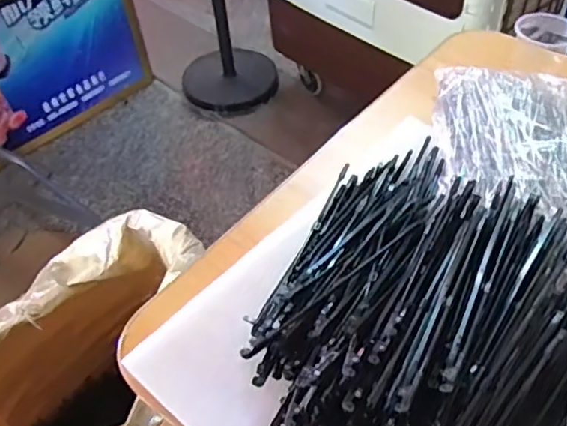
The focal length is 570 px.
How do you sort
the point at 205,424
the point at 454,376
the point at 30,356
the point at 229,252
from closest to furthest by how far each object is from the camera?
the point at 454,376 < the point at 205,424 < the point at 229,252 < the point at 30,356

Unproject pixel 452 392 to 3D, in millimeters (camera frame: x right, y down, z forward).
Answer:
(104, 111, 337)

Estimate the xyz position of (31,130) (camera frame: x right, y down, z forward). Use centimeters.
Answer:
(-70.6, -22.6, 167.3)

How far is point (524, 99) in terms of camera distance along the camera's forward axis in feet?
1.776

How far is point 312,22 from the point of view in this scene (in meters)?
1.579

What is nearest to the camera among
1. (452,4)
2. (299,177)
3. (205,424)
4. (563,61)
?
(205,424)

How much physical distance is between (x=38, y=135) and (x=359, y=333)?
1.564 meters

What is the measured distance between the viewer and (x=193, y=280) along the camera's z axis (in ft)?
1.576

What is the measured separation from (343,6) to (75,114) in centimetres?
84.6

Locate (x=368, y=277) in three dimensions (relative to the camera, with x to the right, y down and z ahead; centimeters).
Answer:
(6.2, 4.8, 40.2)

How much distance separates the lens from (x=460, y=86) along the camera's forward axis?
58.8 cm

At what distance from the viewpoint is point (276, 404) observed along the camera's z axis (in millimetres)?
381

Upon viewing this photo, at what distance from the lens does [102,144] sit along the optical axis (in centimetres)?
172.9

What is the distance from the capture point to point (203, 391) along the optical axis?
400 millimetres

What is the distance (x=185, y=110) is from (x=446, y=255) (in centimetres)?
147.6

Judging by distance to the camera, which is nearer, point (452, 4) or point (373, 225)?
point (373, 225)

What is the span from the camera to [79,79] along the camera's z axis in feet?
5.553

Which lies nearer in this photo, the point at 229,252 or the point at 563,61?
the point at 229,252

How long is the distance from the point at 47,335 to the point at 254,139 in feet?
3.076

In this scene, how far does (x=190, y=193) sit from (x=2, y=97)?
533 mm

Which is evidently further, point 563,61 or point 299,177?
point 563,61

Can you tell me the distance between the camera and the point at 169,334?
42.4cm

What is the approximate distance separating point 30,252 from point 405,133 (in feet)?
3.888
